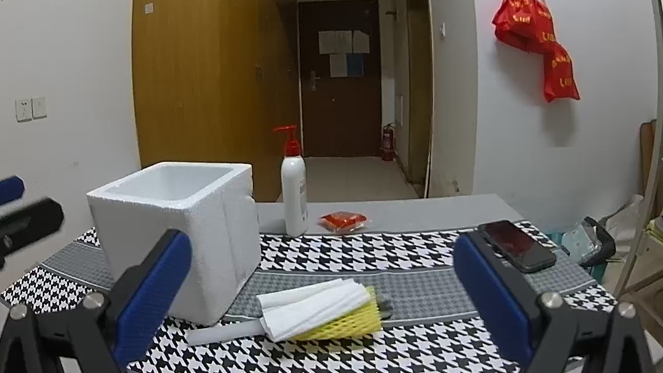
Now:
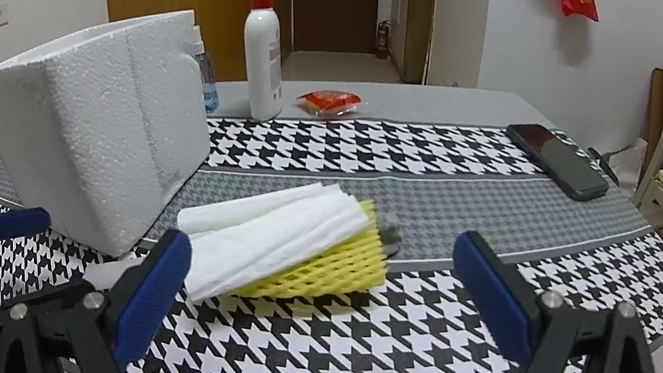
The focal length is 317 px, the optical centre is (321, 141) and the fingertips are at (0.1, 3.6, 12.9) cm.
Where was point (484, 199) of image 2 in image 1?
[452, 281]
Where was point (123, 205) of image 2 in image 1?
[218, 293]
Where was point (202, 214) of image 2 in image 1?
[272, 297]
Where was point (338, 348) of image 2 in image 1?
[356, 366]
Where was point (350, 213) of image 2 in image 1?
[360, 293]
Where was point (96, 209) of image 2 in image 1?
[204, 295]
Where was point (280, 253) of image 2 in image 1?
[322, 315]
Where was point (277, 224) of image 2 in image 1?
[318, 301]
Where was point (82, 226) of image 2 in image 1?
[188, 306]
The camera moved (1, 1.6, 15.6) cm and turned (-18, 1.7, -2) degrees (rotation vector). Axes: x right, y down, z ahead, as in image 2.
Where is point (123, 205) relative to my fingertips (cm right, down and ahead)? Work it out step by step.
Match in image 1: (218, 293)
Lens distortion: too large to triangulate
Estimated depth ≈ 18.8 cm
Right of the camera ≈ -13.9 cm
Down from the camera ≈ 4.5 cm
From the fingertips = (right, down, depth) - fingertips = (-13.9, 4.5, 18.8) - (0.1, 3.6, 12.9) = (-14.0, 0.9, 5.9) cm
Would the fingertips close on that exact spot? no
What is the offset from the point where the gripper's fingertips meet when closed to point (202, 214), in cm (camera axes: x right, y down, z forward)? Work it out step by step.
Match in image 1: (272, 297)
Lens distortion: large, but it has little effect on this depth
Without the rotation = (272, 297) rotated by (18, -1.7, 2) degrees = (264, 185)
Shift in x = 264 - 202 = 62 px
Pixels from centre = 264 - 321 = -57 px
Depth = (focal length · move right - pixels from centre · move ahead) / shift = (317 · 1 - (-57) · 15.6) / 62 = (317 - (-889.2)) / 62 = 1206.2 / 62 = 19.5 cm
Right of the camera ≈ -7.9 cm
Down from the camera ≈ 4.8 cm
From the fingertips = (right, down, depth) - fingertips = (-7.9, 4.8, 19.5) - (0.1, 3.6, 12.9) = (-8.0, 1.2, 6.6) cm
Would the fingertips close on that exact spot? no
